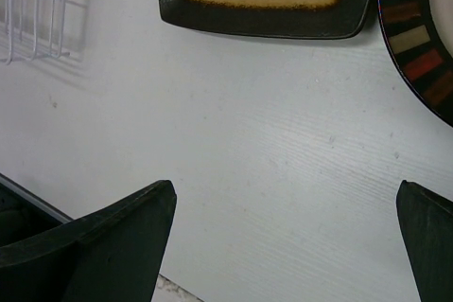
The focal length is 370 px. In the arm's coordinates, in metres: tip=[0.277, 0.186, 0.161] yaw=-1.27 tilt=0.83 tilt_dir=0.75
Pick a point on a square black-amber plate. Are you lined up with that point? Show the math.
Square black-amber plate: pixel (338, 21)
Spot straight below the gripper: (374, 137)
Error right in the picture ≈ -0.022 m
Error up in the picture ≈ 0.087 m
Picture right, in the arm's axes = (cos(yaw), sin(yaw)) = (cos(-1.27), sin(-1.27)) = (0.296, -0.955)
Picture up, in the arm's axes = (-sin(yaw), cos(yaw)) = (0.955, 0.296)
Move = error right × picture right + error up × picture up = -0.022 × (0.296, -0.955) + 0.087 × (0.955, 0.296) = (0.077, 0.047) m
Target = tip + move = (0.277, 0.186) + (0.077, 0.047) = (0.354, 0.233) m
Distance to move = √(0.077² + 0.047²) = 0.090 m
Lined up (within 0.02 m)? 0.090 ≥ 0.02, so no
